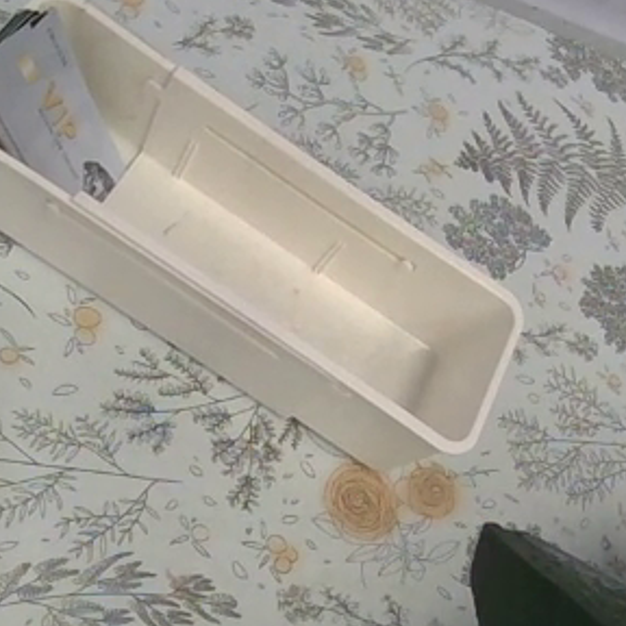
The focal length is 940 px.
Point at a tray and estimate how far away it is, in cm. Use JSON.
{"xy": [320, 316], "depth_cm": 47.8}
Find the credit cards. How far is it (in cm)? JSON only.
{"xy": [38, 94], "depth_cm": 41.1}
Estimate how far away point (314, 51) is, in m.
0.549
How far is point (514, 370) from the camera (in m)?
0.515
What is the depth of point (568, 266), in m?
0.559
